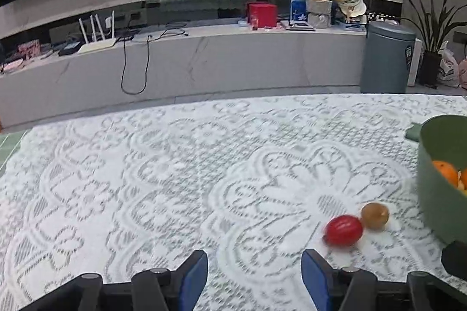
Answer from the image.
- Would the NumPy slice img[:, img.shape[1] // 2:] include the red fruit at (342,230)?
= yes
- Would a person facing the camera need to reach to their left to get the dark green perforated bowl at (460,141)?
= yes
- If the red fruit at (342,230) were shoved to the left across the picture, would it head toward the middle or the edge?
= the middle
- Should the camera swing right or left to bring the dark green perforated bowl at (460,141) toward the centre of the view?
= right
